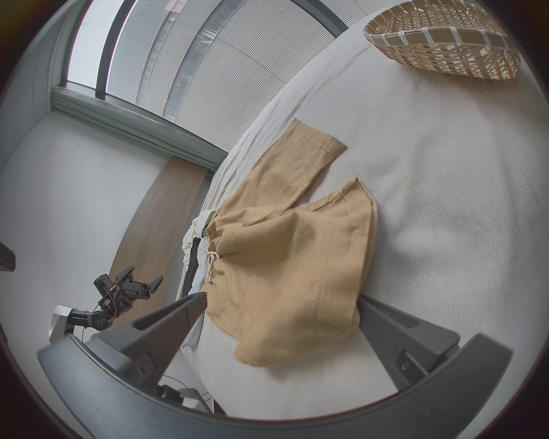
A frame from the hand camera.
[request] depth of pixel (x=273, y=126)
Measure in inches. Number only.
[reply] 18.5
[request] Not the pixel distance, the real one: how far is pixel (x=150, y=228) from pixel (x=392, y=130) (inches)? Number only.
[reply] 50.2
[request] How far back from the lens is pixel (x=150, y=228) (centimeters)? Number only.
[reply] 87.3
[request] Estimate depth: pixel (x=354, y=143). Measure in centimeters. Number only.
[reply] 16.6
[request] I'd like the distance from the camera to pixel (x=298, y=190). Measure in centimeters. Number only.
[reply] 22.2
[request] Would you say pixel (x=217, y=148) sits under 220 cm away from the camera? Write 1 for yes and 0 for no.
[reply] 1
